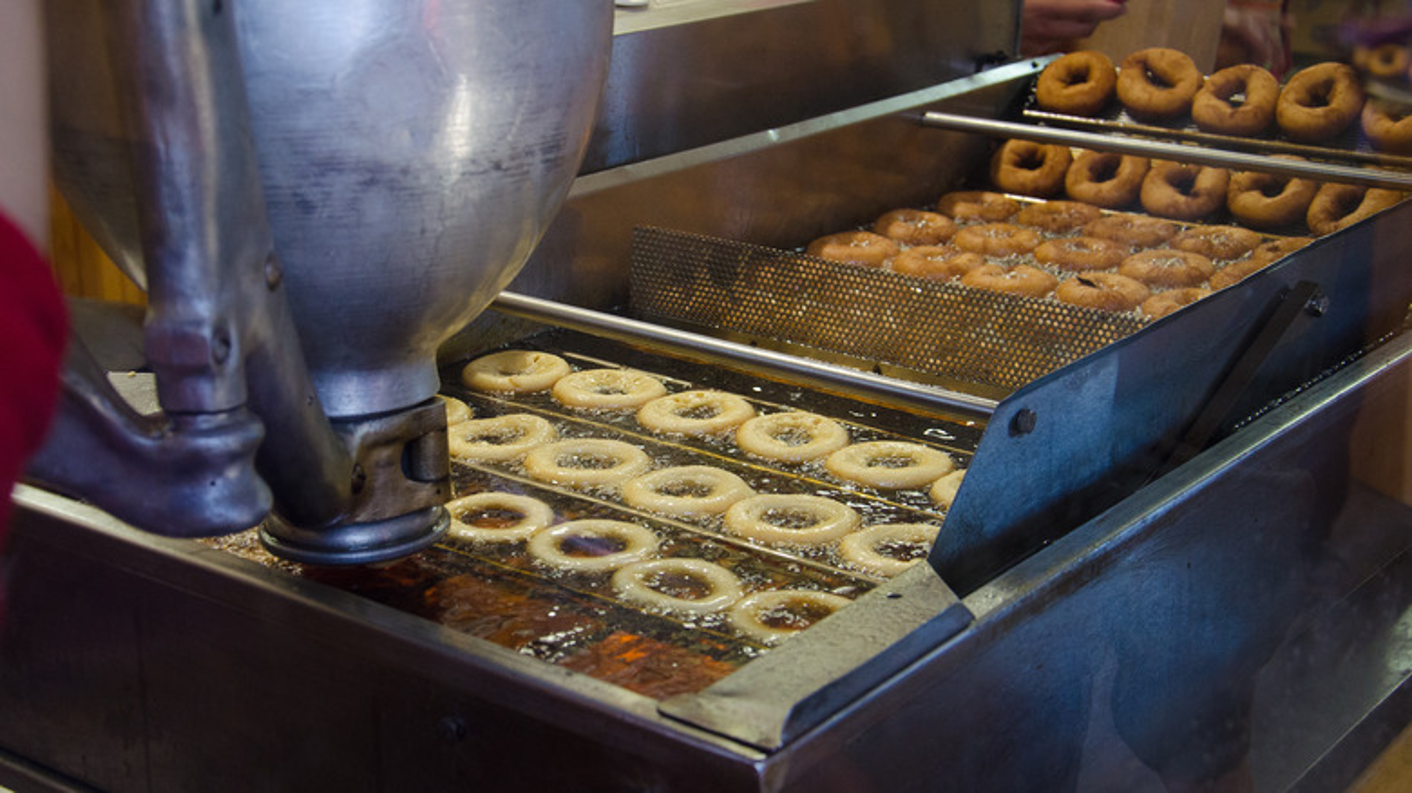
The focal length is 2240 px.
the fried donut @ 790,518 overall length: 0.08 metres
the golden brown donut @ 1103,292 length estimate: 0.08 metres
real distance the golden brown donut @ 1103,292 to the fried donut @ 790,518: 0.56 metres
